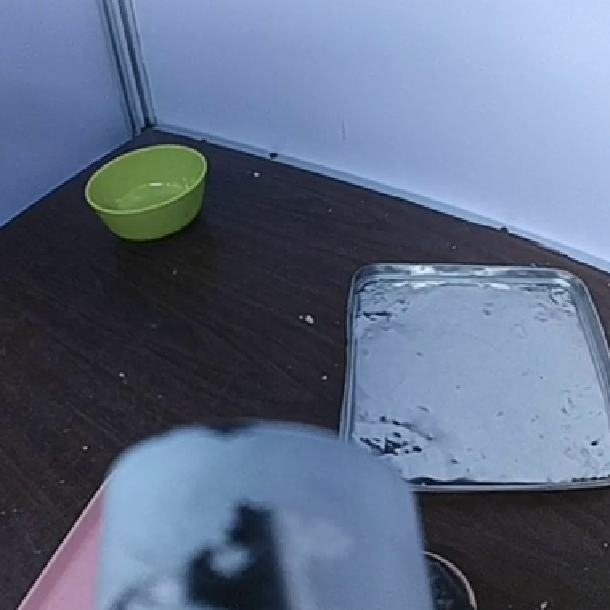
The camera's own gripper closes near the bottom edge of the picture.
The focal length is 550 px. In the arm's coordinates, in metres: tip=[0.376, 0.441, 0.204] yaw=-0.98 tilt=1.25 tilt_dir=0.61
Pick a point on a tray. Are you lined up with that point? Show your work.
Tray: at (482, 386)
Spot straight below the gripper: below the image
Gap right in the image ≈ 0.102 m
Gap up in the image ≈ 0.186 m
Image right, in the arm's axes = (cos(yaw), sin(yaw)) = (cos(-0.98), sin(-0.98)) = (0.557, -0.830)
Image up, in the arm's axes = (-sin(yaw), cos(yaw)) = (0.830, 0.557)
Move = gap right × image right + gap up × image up = 0.102 × (0.557, -0.830) + 0.186 × (0.830, 0.557) = (0.211, 0.019) m
Target = tip + move = (0.376, 0.441) + (0.211, 0.019) = (0.587, 0.460) m
Distance to move = √(0.211² + 0.019²) = 0.212 m
Lined up (within 0.02 m)? 0.212 ≥ 0.02, so no
